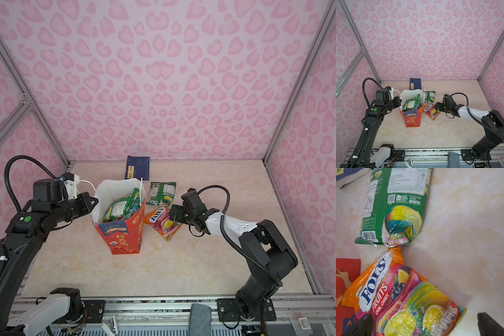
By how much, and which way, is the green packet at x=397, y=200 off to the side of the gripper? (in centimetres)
left 3.6 cm
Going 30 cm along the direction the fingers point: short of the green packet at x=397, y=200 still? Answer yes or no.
no
